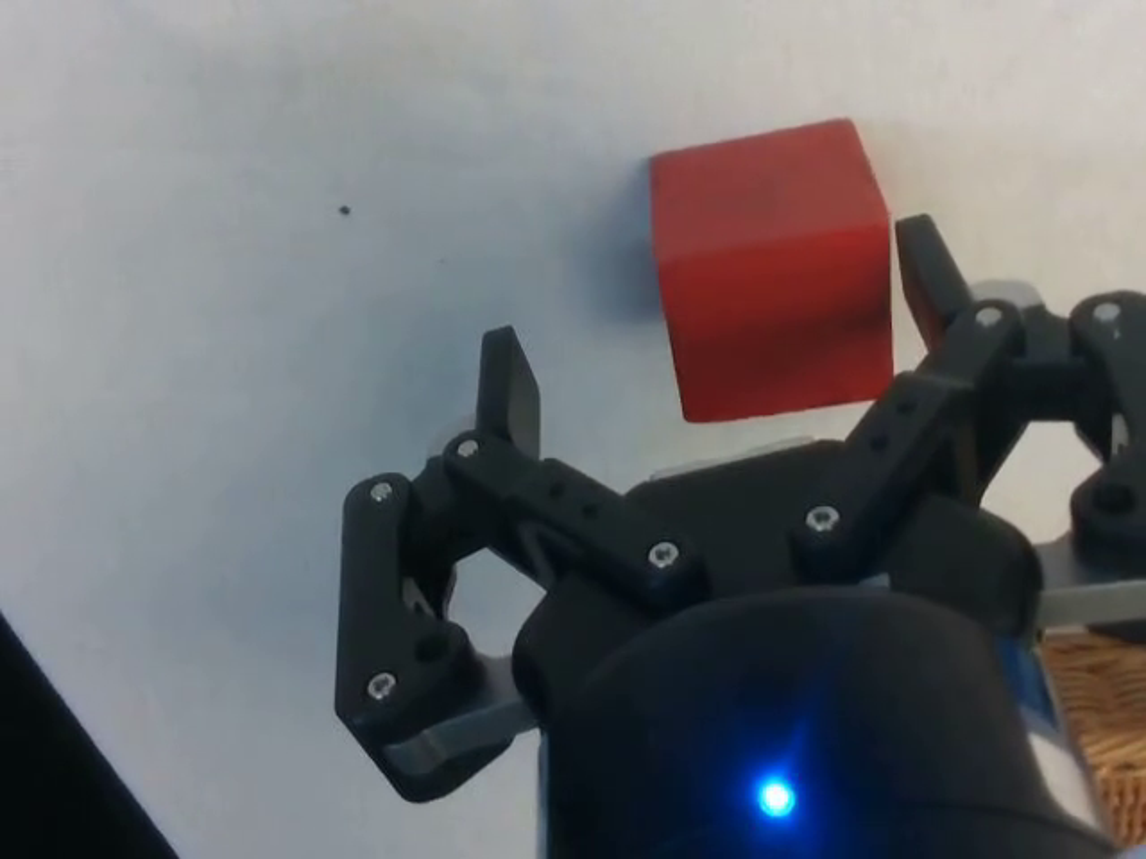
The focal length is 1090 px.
To fit around the red cube, the fingers should spread 2 inches.
As for the red cube and the basket, the farther away is the basket.
The span of the red cube along its longest direction is 3 inches.
